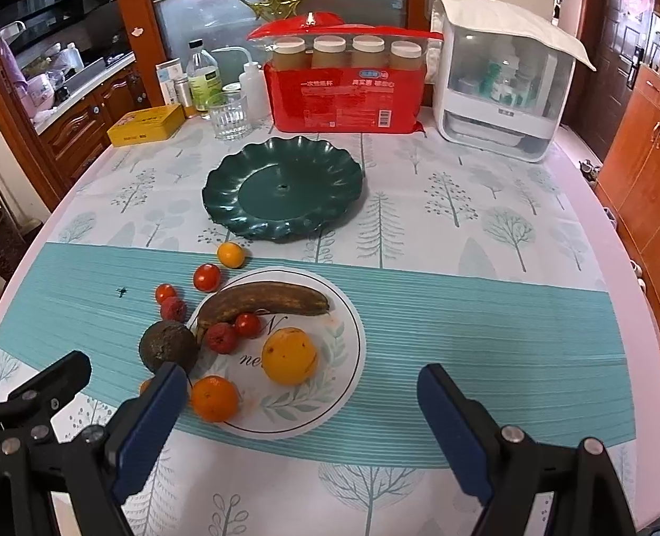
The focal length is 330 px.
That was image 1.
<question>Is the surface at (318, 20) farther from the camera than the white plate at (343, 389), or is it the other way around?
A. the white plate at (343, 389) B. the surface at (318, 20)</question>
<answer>B</answer>
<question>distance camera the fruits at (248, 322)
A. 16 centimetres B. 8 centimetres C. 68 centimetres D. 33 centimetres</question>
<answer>D</answer>
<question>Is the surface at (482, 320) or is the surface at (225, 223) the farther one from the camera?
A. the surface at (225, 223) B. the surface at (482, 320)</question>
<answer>A</answer>
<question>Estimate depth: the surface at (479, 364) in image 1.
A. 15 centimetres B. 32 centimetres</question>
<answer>B</answer>
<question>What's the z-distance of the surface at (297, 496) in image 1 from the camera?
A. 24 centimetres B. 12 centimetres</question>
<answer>A</answer>
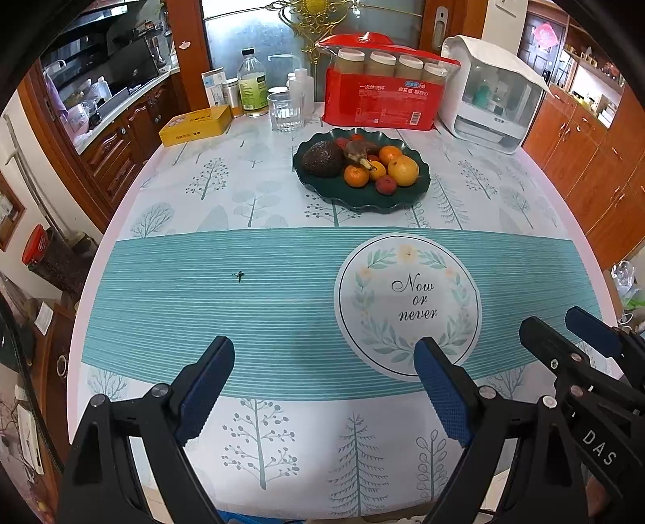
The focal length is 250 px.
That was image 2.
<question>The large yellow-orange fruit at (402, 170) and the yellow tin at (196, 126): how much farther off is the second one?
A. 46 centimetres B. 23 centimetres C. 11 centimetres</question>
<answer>C</answer>
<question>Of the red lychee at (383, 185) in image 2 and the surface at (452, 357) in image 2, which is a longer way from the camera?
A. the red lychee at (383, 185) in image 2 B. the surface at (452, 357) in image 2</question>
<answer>A</answer>
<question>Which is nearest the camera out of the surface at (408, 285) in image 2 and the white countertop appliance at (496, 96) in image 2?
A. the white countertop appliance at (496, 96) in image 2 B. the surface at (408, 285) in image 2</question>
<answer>B</answer>
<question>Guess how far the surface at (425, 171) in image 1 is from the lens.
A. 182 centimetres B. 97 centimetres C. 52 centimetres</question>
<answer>C</answer>
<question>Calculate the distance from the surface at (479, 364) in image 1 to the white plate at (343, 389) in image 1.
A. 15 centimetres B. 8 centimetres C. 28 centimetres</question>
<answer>A</answer>
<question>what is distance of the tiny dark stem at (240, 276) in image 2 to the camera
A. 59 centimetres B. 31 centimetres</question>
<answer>B</answer>
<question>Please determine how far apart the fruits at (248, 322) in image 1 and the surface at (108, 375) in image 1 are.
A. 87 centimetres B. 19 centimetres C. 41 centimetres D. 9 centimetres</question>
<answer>B</answer>
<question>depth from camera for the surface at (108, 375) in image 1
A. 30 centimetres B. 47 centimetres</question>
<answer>A</answer>
